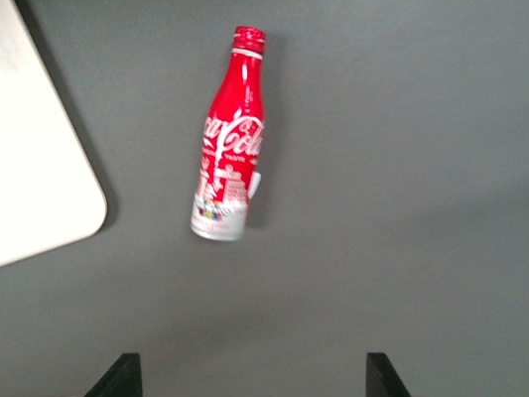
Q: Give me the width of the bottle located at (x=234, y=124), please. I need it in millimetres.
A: About 49 millimetres across.
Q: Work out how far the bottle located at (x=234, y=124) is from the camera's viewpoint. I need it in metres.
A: Its depth is about 0.324 metres.
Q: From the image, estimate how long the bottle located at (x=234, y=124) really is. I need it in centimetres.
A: Estimated 18.5 centimetres.
